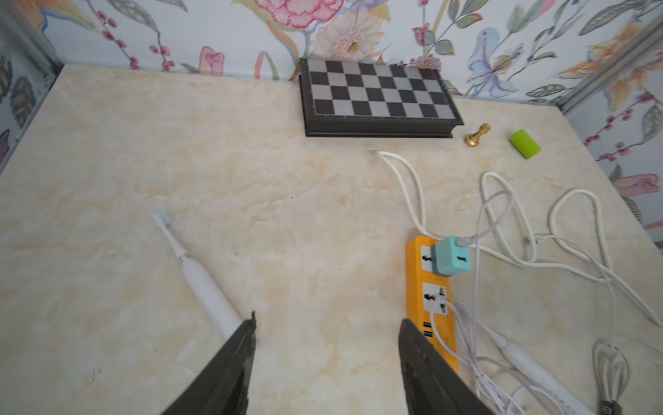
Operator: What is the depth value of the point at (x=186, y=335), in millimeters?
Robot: Around 268 mm.
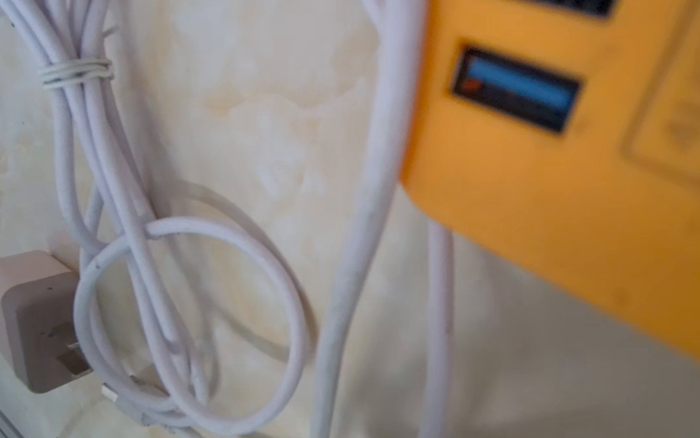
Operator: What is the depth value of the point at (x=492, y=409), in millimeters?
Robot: Around 81 mm.
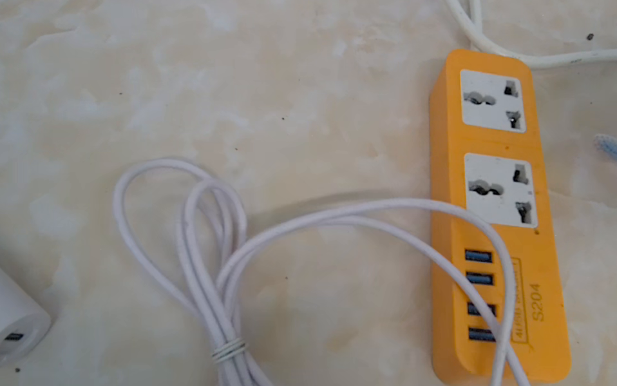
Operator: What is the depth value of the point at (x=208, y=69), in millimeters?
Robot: Around 254 mm.
